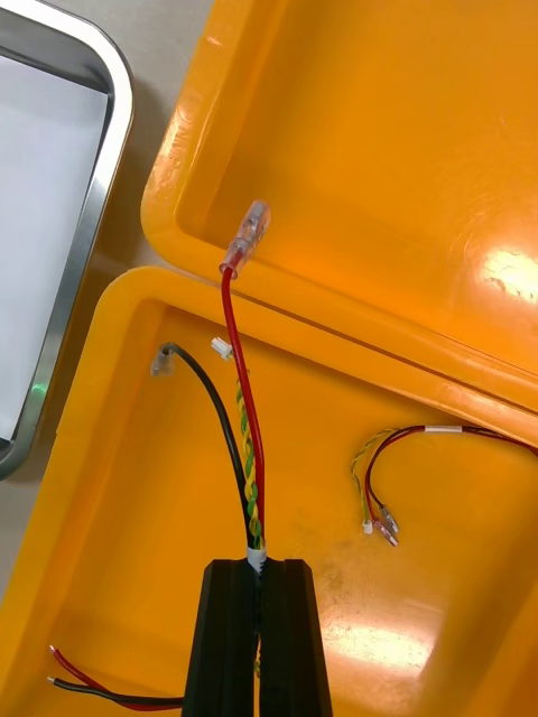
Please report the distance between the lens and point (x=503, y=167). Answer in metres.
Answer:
0.256 metres, roughly.
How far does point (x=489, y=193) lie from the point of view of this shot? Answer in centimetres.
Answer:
25.8 centimetres or so.
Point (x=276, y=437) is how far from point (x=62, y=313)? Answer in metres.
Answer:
I get 0.147 metres.
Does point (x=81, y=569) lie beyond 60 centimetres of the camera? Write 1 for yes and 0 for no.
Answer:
0
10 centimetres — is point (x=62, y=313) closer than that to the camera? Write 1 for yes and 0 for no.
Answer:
0
